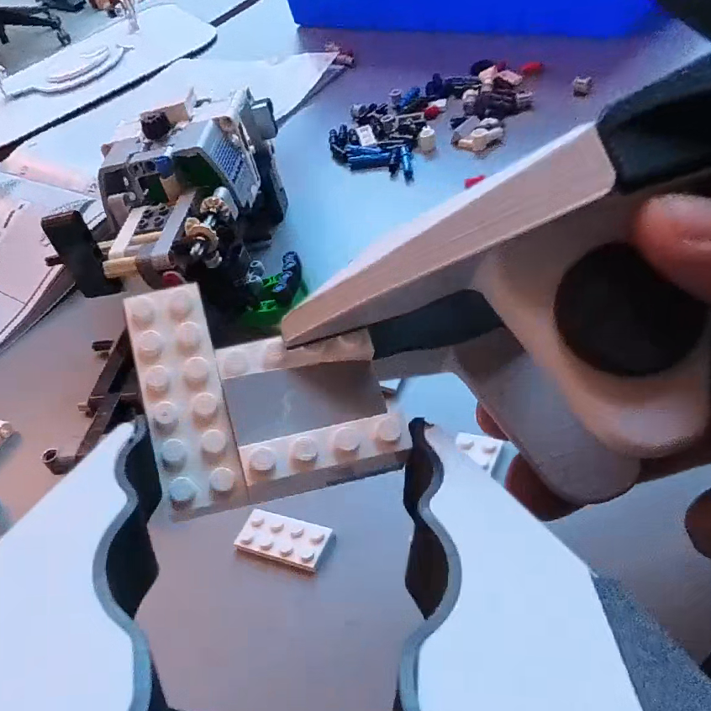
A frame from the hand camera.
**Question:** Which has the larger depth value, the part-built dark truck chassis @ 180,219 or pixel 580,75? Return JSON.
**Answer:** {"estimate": "pixel 580,75"}

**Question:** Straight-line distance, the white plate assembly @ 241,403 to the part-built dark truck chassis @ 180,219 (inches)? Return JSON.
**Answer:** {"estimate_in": 7.6}

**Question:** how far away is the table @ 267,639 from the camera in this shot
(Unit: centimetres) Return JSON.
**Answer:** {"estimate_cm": 19.7}

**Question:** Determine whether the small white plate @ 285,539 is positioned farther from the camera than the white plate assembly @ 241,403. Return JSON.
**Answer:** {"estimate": true}

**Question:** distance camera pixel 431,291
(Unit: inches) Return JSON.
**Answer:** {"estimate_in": 5.3}

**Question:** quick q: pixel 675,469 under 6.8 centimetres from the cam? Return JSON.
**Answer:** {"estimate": false}

